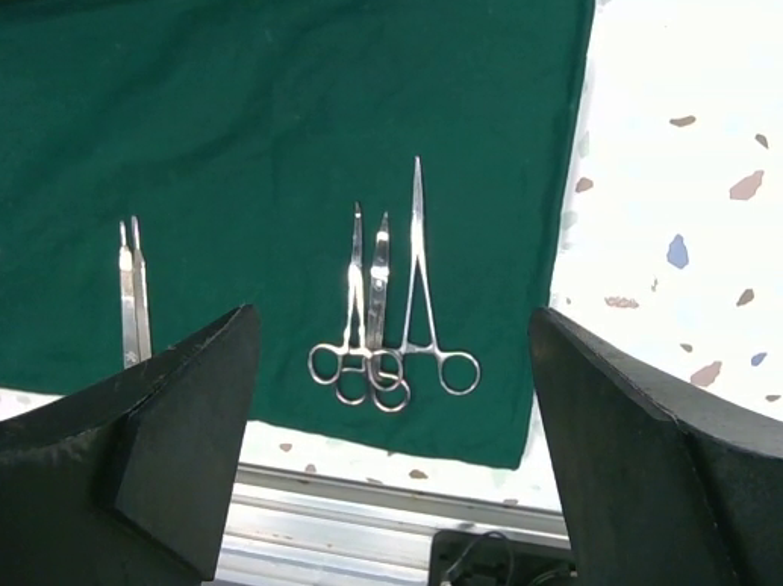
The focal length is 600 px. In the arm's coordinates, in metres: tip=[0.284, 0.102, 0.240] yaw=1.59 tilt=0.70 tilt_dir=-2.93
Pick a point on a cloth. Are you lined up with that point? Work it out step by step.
Cloth: at (215, 97)
Going straight down, the gripper lands at: (457, 207)
Gap right in the picture ≈ -0.152 m
Gap up in the picture ≈ 0.068 m
Picture right, in the arm's axes = (cos(yaw), sin(yaw)) = (cos(1.59), sin(1.59)) = (-0.019, 1.000)
Picture up, in the arm's axes = (-sin(yaw), cos(yaw)) = (-1.000, -0.019)
Move = gap right × picture right + gap up × picture up = -0.152 × (-0.019, 1.000) + 0.068 × (-1.000, -0.019) = (-0.065, -0.153) m
New position = tip + move = (0.284, 0.102) + (-0.065, -0.153) = (0.219, -0.051) m
Length of the move = √((-0.065)² + (-0.153)²) = 0.166 m
Lined up (within 0.02 m)? 0.166 ≥ 0.02, so no
